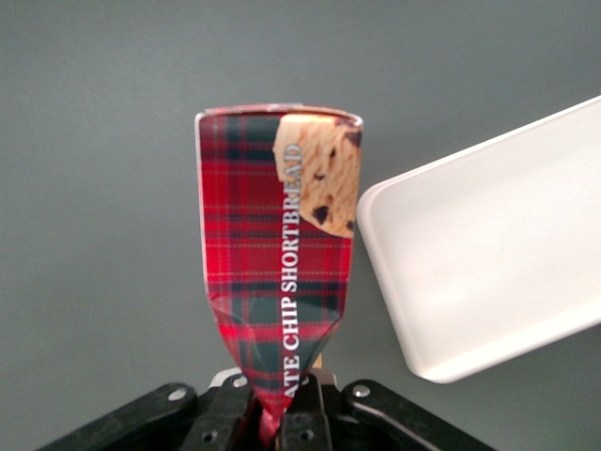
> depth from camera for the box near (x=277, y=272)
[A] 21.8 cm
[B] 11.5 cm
B
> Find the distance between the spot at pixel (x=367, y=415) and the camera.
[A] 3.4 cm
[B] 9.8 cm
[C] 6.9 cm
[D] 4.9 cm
B
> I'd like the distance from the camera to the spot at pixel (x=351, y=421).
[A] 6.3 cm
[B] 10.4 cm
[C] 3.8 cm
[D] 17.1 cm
B
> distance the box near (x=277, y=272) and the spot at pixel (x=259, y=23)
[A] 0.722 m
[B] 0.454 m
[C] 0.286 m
C
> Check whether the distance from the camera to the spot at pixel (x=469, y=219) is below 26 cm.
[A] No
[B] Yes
A
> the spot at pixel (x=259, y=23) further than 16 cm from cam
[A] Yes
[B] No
A
